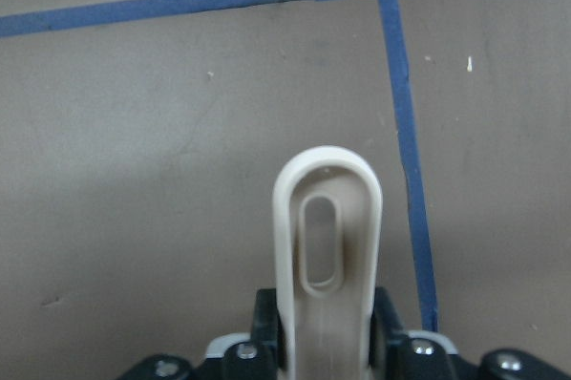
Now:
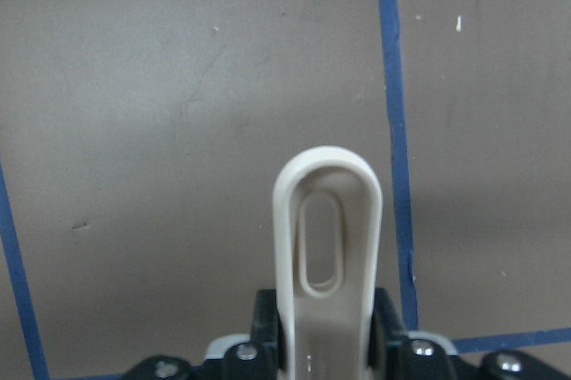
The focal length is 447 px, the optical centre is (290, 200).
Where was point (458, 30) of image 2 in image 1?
[469, 70]
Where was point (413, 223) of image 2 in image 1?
[435, 279]
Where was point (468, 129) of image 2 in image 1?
[486, 173]
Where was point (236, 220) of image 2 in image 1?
[237, 285]
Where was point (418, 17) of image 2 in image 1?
[428, 58]
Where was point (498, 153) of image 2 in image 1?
[520, 197]
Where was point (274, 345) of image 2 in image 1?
on the gripper
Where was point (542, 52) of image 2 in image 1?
[556, 91]
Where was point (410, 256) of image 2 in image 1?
[434, 316]
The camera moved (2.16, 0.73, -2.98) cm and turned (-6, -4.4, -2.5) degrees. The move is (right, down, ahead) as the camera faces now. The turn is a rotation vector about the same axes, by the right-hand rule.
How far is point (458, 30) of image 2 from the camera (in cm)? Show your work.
Match in image 1: (469, 70)
Lens distortion: small
Without the rotation = (469, 70) rotated by (6, 4.4, 2.5) degrees = (525, 21)
Parallax in x = 525 - 458 = 67 px
Pixels from centre = 525 - 290 = 235 px
Depth = (focal length · move right - pixels from centre · move ahead) / parallax = (447 · 2.16 - 235 · (-2.98)) / 67 = (965.52 - (-700.3)) / 67 = 1665.82 / 67 = 24.9 cm
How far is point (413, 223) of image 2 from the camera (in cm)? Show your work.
Match in image 1: (435, 279)
Lens distortion: small
Without the rotation = (435, 279) rotated by (6, 4.4, 2.5) degrees = (469, 240)
Parallax in x = 469 - 413 = 56 px
Pixels from centre = 469 - 290 = 179 px
Depth = (focal length · move right - pixels from centre · move ahead) / parallax = (447 · 2.16 - 179 · (-2.98)) / 56 = (965.52 - (-533.42)) / 56 = 1498.94 / 56 = 26.8 cm
